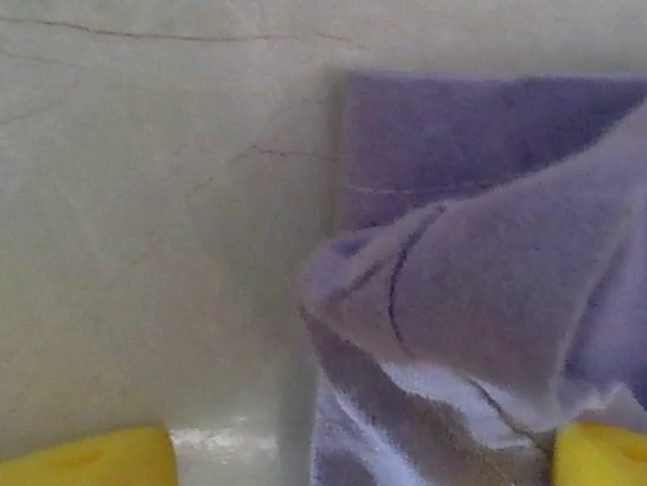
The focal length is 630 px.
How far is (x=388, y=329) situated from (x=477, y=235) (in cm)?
1.6

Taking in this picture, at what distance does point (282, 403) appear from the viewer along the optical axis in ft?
0.307

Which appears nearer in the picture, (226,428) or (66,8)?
(66,8)

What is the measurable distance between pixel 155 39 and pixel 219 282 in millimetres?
32

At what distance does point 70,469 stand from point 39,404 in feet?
0.035

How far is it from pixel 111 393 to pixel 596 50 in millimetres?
86

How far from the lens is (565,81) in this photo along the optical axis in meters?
0.087

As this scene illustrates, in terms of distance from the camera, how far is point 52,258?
79 mm

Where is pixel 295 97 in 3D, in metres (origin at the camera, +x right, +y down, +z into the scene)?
(-0.004, -0.019, 0.081)

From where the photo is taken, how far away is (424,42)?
84 millimetres

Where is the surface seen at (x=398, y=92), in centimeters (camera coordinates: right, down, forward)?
(1.0, -2.0, 8.3)

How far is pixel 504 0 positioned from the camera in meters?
0.086

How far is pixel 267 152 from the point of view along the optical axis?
82 mm

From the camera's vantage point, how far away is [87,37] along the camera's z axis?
0.072 metres

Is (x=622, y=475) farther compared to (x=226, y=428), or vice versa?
(x=226, y=428)

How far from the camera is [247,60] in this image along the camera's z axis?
7.8cm

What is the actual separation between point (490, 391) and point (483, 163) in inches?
1.20

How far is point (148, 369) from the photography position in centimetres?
8.6

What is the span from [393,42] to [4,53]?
0.154 ft

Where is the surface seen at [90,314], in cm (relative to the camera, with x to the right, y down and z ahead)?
(-2.9, 0.9, 8.2)
